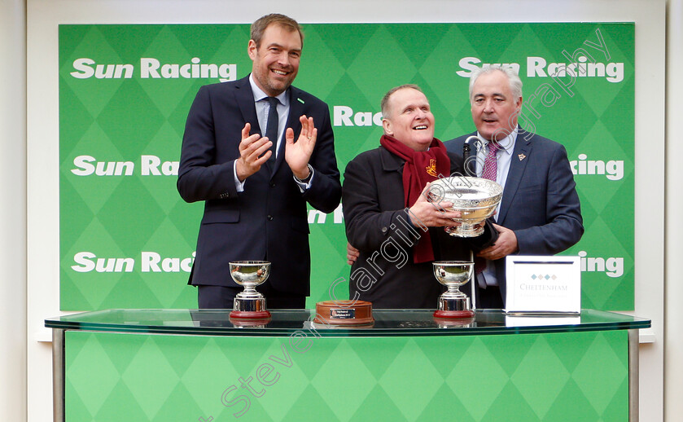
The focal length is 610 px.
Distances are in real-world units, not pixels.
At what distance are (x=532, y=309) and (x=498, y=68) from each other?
166 cm

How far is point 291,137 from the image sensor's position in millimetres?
2707

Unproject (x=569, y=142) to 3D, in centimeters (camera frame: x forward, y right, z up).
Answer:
(359, 135, 41)

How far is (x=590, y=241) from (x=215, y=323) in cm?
249

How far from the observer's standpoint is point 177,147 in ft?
12.1

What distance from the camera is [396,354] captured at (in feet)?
6.33

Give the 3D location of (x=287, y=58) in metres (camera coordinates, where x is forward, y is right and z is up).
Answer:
(3.07, -0.27, 0.77)

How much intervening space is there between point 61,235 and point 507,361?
9.25 feet

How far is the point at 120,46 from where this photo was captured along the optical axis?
12.1 feet

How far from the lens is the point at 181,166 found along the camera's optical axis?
9.51 ft

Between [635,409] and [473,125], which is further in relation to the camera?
[473,125]

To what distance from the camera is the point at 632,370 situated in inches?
76.5

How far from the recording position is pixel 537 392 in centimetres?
195

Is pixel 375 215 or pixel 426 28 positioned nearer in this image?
pixel 375 215

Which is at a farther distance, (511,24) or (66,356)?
(511,24)

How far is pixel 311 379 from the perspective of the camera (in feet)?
6.37

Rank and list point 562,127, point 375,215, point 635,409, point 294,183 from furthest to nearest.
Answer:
point 562,127
point 294,183
point 375,215
point 635,409

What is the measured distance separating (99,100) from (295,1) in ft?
4.36

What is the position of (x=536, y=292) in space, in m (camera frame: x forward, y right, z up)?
(2.14, 0.69, -0.29)

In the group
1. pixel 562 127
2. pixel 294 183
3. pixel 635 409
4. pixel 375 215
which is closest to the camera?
pixel 635 409

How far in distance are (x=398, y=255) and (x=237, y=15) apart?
196 cm

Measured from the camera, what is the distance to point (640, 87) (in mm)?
3597

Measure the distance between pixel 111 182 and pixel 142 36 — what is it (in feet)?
2.97
